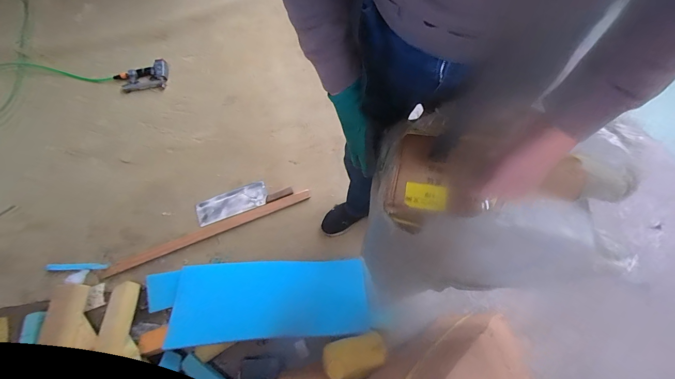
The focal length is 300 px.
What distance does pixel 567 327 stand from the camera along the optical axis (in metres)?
1.144

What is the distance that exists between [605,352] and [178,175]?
1.831 meters

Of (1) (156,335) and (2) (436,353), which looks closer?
(2) (436,353)

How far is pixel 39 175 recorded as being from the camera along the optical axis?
1.151 m

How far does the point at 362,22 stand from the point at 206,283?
3.492 ft

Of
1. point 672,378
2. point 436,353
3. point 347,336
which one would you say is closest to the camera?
point 436,353

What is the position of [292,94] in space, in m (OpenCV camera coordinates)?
(-0.202, -0.429, 1.347)

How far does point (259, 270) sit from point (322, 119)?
0.685 metres

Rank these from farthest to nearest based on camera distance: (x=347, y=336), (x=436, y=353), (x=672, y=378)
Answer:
(x=672, y=378) → (x=347, y=336) → (x=436, y=353)

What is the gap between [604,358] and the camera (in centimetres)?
112.4

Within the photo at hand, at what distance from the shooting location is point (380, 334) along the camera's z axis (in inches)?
38.95

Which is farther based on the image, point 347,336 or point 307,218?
point 307,218

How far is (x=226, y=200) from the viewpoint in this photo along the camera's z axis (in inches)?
49.17

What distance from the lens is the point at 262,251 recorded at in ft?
3.885

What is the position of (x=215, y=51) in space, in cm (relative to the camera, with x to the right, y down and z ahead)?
(-59.8, -67.7, 146.4)

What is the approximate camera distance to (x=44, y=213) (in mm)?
1191

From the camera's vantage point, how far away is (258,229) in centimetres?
121.7

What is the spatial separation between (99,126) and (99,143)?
7.1 cm

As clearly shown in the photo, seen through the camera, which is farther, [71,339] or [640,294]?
[640,294]

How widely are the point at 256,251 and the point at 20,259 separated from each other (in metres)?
0.882

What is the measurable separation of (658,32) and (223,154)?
1301 millimetres

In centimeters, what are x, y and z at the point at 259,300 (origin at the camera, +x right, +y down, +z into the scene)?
(-28.0, 40.1, 107.3)

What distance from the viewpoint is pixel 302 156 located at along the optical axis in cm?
129.3
